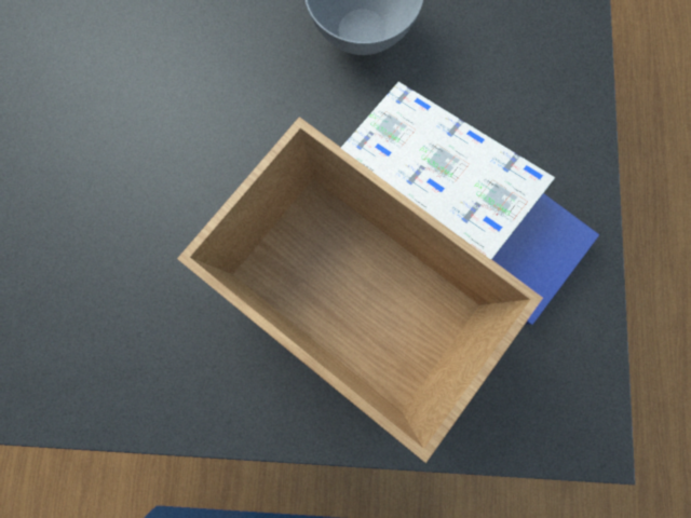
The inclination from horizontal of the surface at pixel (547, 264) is 0 degrees.
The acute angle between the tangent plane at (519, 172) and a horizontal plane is 9 degrees.
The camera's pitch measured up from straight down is 9 degrees.
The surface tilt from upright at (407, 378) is 90 degrees.
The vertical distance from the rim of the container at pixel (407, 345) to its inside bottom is 0.11 m.
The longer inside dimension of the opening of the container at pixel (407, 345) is 0.22 m.
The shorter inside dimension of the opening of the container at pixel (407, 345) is 0.13 m.
